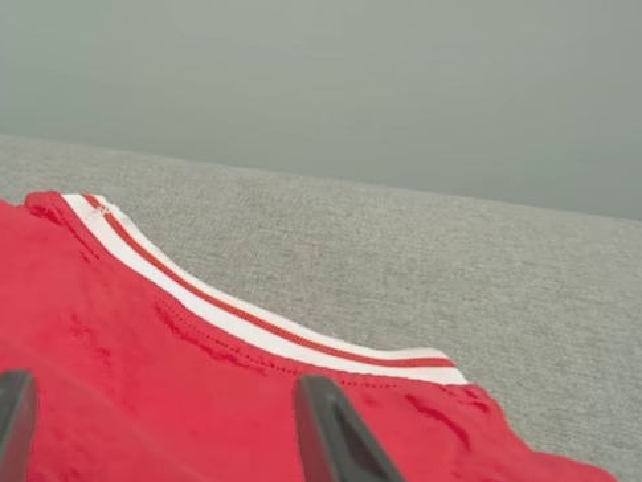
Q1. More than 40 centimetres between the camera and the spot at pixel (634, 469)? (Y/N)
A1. N

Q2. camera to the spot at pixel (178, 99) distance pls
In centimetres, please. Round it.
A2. 51 centimetres.

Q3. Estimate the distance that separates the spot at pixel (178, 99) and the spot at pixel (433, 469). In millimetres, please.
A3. It's about 402 millimetres.

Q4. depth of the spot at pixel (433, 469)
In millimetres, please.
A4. The depth is 176 millimetres.

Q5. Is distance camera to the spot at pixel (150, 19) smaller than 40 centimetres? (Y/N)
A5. N

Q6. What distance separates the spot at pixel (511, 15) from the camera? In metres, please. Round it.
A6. Close to 0.46 metres.

